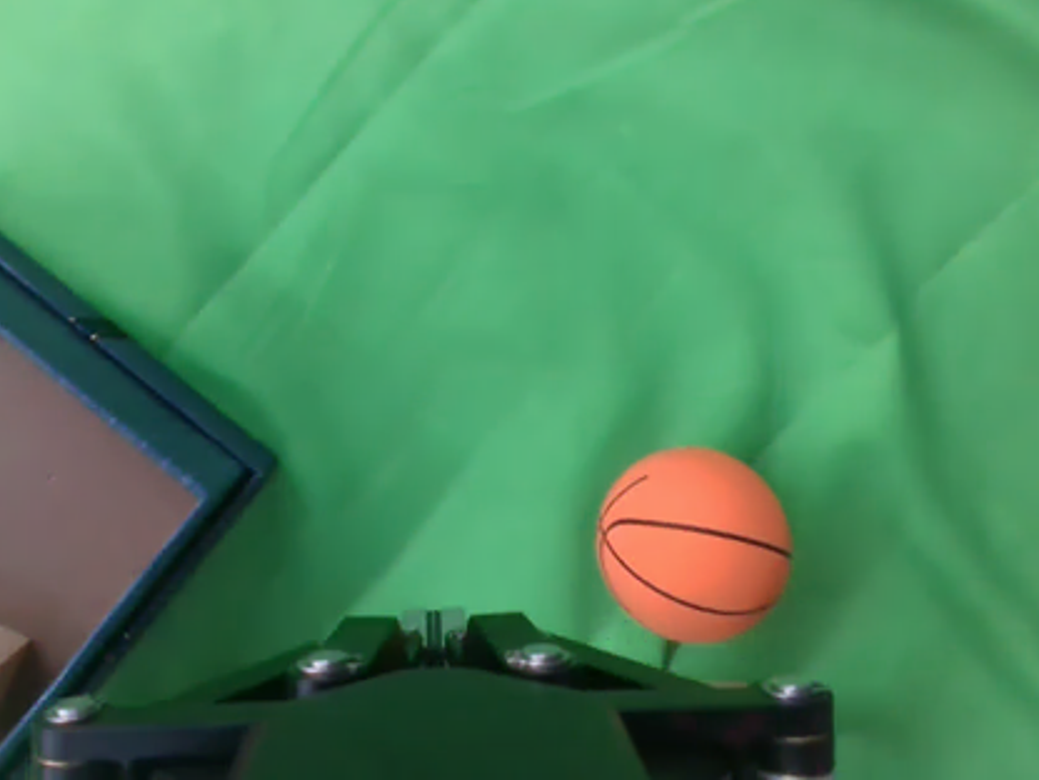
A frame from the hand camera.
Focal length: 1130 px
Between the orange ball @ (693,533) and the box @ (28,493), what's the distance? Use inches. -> 8.8
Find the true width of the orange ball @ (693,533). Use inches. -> 2.3
